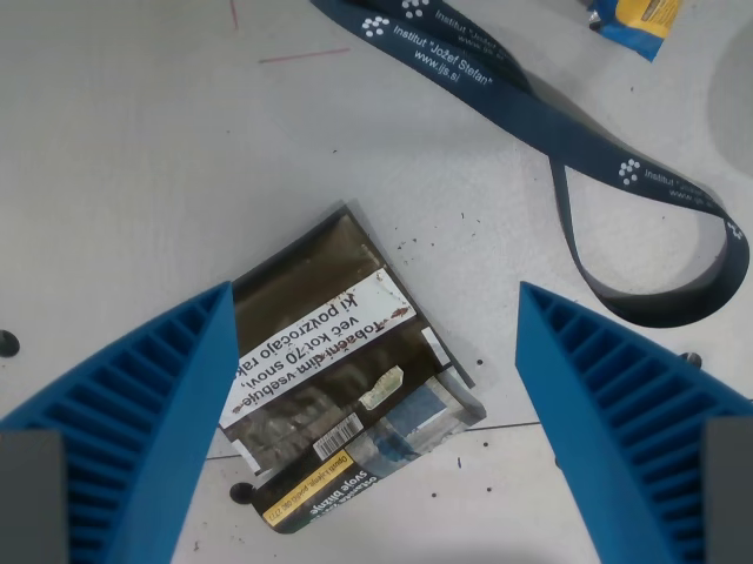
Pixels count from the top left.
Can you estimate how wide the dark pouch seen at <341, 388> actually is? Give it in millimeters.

143 mm.

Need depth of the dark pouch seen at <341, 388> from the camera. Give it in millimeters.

417 mm.

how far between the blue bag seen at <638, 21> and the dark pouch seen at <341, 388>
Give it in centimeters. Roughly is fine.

24 cm.

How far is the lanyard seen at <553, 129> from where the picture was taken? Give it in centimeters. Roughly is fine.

35 cm.

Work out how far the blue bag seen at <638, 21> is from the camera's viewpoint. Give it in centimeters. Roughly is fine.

32 cm.

